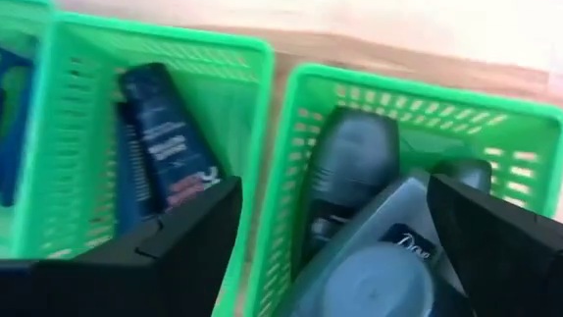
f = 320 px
Seen from the camera, the dark blue shave butter tube near x=181, y=160 lies at a depth of 17.7 cm.
Seen from the wrist camera, the dark blue shave butter tube near x=181, y=160 is offset from the fingertips by 8.3 cm left.
